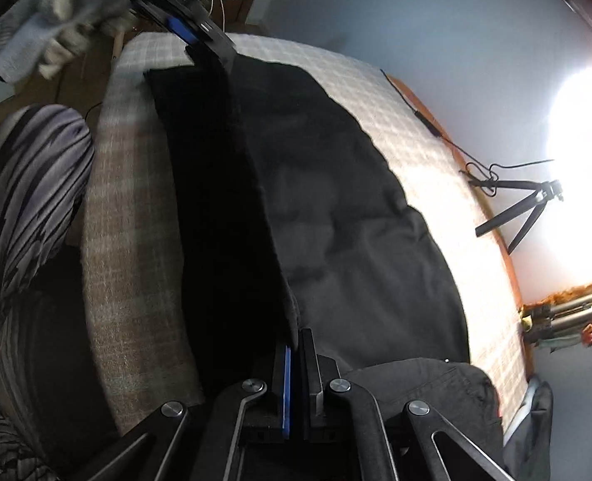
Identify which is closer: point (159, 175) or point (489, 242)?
point (159, 175)

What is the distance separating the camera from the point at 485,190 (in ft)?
1.302

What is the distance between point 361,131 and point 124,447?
335 millimetres

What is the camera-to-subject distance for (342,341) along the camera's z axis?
0.161 meters

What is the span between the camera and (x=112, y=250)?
142 millimetres

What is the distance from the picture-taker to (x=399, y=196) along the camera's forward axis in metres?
0.252

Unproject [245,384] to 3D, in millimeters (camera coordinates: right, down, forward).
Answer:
(-16, 46, 72)

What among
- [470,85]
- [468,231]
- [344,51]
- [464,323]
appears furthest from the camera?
[344,51]

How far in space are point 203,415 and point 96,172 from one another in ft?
0.667

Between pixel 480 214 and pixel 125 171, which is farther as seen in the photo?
pixel 480 214

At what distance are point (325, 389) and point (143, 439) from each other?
58 millimetres

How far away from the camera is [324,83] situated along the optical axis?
0.338 metres

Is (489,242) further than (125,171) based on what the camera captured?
Yes

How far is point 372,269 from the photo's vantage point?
0.195m

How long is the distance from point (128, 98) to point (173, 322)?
0.245 metres

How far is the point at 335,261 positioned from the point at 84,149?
22.0 cm

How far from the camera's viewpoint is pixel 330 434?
0.185 ft

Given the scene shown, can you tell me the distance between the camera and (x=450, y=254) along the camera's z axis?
0.894 feet

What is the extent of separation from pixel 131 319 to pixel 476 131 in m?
0.634

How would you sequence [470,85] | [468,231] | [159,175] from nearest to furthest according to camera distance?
[159,175] → [468,231] → [470,85]

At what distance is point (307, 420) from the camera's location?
2.37 inches

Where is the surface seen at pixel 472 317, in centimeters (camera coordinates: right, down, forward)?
(21.7, 8.7, 24.9)

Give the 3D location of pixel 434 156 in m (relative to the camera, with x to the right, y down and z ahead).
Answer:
(0.231, -0.145, 0.370)
